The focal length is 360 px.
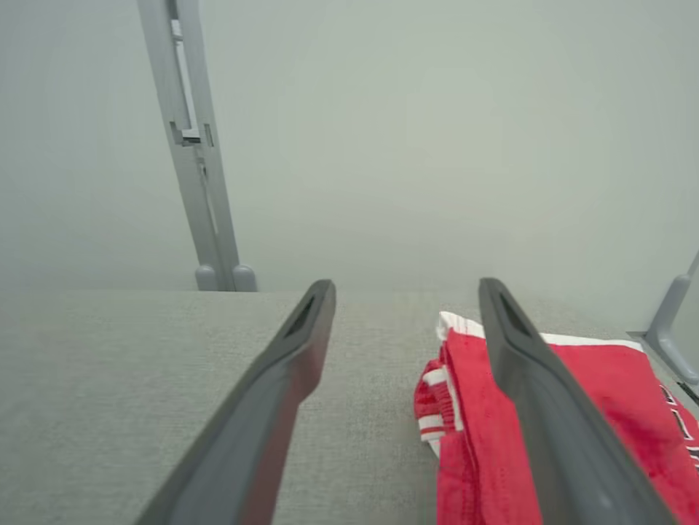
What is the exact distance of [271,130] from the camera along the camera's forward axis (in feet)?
1.985

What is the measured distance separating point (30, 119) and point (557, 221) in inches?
36.79

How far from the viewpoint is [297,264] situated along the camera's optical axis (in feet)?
2.391

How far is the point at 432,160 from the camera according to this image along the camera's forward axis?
2.014 feet

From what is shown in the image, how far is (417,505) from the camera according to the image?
0.697 ft

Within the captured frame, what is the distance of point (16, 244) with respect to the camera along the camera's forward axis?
73.1cm

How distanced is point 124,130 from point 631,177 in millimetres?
895

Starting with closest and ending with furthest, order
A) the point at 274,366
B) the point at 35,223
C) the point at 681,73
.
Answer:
the point at 274,366 → the point at 681,73 → the point at 35,223

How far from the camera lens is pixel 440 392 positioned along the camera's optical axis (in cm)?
23.7

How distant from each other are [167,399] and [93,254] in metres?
0.584

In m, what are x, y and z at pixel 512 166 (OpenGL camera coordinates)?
(0.290, 0.172, -0.612)

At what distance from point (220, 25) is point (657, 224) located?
2.828 feet

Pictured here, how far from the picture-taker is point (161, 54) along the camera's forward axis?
22.03 inches

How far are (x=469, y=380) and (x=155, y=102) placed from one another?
639 mm

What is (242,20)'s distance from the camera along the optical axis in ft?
1.747

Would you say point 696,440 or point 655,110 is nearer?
point 696,440

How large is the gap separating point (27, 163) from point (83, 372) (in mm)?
545

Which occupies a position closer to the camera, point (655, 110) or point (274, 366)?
point (274, 366)

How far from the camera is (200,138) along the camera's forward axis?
24.51 inches

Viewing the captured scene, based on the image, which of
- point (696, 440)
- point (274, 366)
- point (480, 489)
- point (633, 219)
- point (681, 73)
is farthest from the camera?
point (633, 219)

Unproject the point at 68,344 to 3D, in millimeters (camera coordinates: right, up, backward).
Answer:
(-253, -74, -344)

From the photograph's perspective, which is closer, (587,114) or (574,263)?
(587,114)

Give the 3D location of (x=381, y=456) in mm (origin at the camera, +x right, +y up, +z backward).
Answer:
(21, -130, -240)
